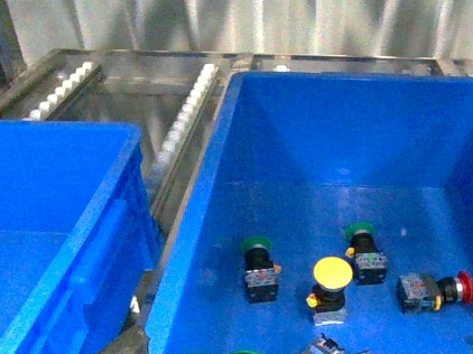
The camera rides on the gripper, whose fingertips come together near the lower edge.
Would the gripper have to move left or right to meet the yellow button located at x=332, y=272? right
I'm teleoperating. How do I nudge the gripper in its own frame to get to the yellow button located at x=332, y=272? right by 4.2 cm, down by 20.0 cm, forward by 32.9 cm
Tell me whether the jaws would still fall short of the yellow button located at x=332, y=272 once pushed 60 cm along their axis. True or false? false
